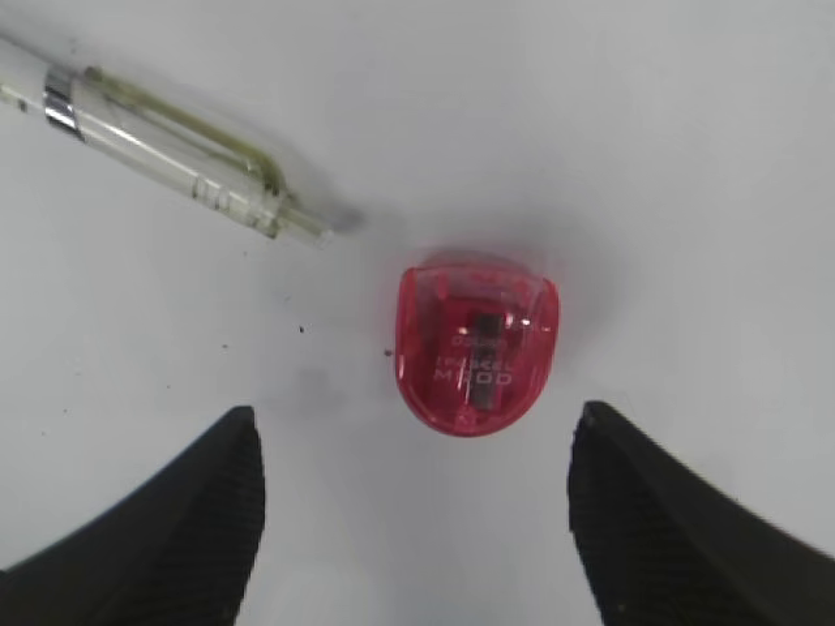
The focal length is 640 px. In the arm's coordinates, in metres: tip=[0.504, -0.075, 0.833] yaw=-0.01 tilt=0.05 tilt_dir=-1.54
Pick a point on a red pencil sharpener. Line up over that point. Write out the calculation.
Red pencil sharpener: at (478, 341)
Spot straight below the gripper: (411, 350)
Gap right in the picture ≈ 0.015 m
Gap up in the picture ≈ 0.002 m
Picture right, in the arm's axes = (cos(yaw), sin(yaw)) = (cos(-0.01), sin(-0.01)) = (1.000, -0.010)
Picture up, in the arm's axes = (-sin(yaw), cos(yaw)) = (0.010, 1.000)
Move = gap right × picture right + gap up × picture up = 0.015 × (1.000, -0.010) + 0.002 × (0.010, 1.000) = (0.015, 0.002) m
Goal = tip + move = (0.504, -0.075) + (0.015, 0.002) = (0.519, -0.073) m
Distance to move = √(0.015² + 0.002²) = 0.015 m
Lined up before moving (within 0.02 m)? 0.015 < 0.02, so yes
